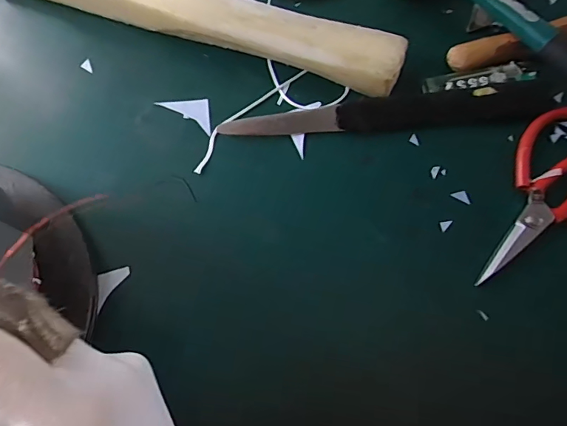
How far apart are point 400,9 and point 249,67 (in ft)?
0.44

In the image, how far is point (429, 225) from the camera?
0.31 meters

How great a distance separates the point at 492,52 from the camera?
337 millimetres

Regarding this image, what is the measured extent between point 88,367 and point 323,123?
226 millimetres

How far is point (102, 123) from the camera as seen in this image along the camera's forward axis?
326 millimetres

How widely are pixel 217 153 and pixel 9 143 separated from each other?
147 mm

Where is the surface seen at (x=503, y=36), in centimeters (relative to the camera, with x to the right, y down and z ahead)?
(16.8, -13.5, 34.1)

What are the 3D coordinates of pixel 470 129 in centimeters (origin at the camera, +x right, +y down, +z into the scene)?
(13.7, -6.2, 32.7)

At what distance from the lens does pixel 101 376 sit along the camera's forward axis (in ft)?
0.52

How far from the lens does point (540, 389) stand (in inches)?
10.83

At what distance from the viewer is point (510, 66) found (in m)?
0.34

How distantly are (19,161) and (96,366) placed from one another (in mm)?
210

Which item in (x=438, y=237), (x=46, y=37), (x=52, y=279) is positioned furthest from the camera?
(x=46, y=37)

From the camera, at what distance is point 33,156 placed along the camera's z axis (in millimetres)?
312

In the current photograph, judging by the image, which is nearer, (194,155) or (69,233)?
(69,233)

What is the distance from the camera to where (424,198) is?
31.4cm

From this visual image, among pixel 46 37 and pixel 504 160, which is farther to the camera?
pixel 46 37

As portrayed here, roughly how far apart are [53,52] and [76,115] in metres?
0.06

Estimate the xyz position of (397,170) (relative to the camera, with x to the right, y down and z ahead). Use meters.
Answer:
(0.082, -0.031, 0.320)

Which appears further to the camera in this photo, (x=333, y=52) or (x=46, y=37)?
(x=46, y=37)

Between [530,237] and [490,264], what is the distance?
0.102ft

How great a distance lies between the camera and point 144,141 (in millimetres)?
322

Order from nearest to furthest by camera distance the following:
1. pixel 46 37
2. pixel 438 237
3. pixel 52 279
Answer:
pixel 52 279 < pixel 438 237 < pixel 46 37
